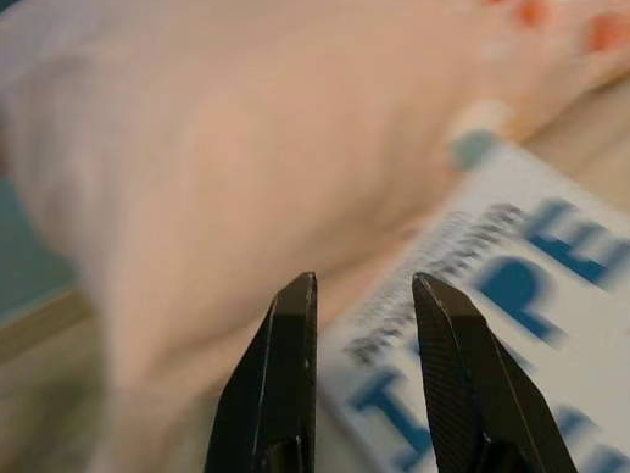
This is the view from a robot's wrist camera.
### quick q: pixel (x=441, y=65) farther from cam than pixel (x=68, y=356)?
no

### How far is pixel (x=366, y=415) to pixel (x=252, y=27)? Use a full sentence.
Pixel (x=366, y=415) and pixel (x=252, y=27) are 19 cm apart.

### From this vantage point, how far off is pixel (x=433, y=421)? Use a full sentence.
The distance between the camera and pixel (x=433, y=421) comes out to 9 cm.

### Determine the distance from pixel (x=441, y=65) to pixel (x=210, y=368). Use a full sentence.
The direct distance between pixel (x=441, y=65) and pixel (x=210, y=368) works out to 19 cm.

